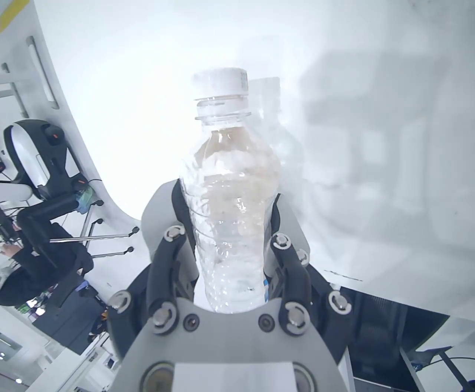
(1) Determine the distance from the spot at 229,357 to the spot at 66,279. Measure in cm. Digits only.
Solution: 187.1
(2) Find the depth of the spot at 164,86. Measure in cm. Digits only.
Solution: 15.2
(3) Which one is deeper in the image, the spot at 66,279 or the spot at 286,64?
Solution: spot at 66,279
